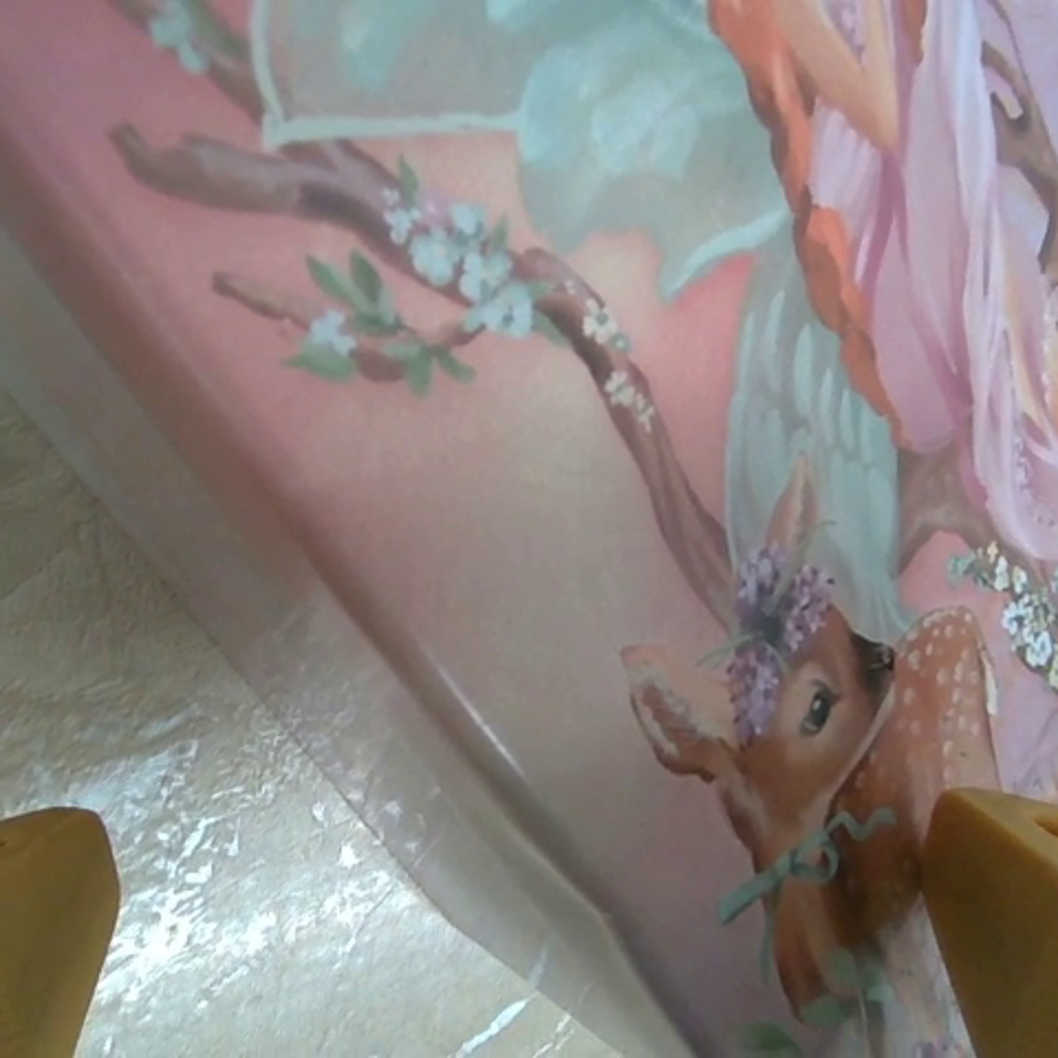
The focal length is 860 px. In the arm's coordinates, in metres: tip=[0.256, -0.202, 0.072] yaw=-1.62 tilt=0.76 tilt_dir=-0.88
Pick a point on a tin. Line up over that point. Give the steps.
Tin: pixel (686, 331)
Going straight down, the gripper lands at: (507, 836)
Error right in the picture ≈ -0.001 m
Error up in the picture ≈ 0.049 m
Picture right, in the arm's axes = (cos(yaw), sin(yaw)) = (cos(-1.62), sin(-1.62)) = (-0.049, -0.999)
Picture up, in the arm's axes = (-sin(yaw), cos(yaw)) = (0.999, -0.049)
Move = error right × picture right + error up × picture up = -0.001 × (-0.049, -0.999) + 0.049 × (0.999, -0.049) = (0.049, -0.001) m
Target = tip + move = (0.256, -0.202) + (0.049, -0.001) = (0.305, -0.203) m
Distance to move = √(0.049² + (-0.001)²) = 0.049 m
Lined up to begin with (within 0.02 m)? 0.049 ≥ 0.02, so no
